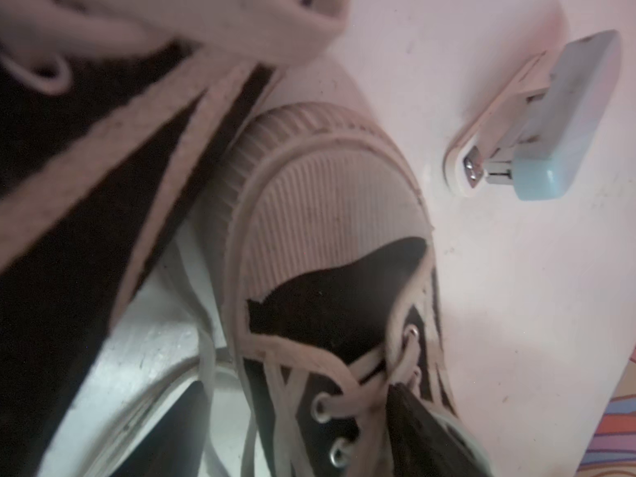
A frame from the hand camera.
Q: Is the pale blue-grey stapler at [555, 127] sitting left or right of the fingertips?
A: Should be right.
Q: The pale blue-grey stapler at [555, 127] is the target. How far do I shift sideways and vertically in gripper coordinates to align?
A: Move 4.6 inches right and 3.0 inches up.
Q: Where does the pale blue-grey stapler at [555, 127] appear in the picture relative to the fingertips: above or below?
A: In the picture, the pale blue-grey stapler at [555, 127] is above the fingertips.
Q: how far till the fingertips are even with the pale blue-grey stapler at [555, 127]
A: The pale blue-grey stapler at [555, 127]: 2.7 inches.
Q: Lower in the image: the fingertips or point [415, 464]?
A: In the image, point [415, 464] appears lower than the fingertips.
